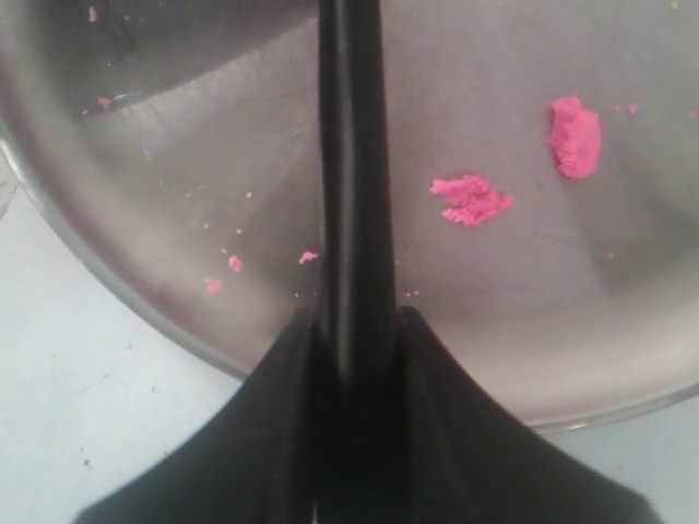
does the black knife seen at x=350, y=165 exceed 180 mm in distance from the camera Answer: no
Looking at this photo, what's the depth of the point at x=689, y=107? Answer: 141 mm
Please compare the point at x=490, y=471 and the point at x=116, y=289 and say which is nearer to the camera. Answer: the point at x=490, y=471
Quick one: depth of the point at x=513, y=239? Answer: 144 mm
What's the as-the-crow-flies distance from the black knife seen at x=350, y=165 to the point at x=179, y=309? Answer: 58 mm
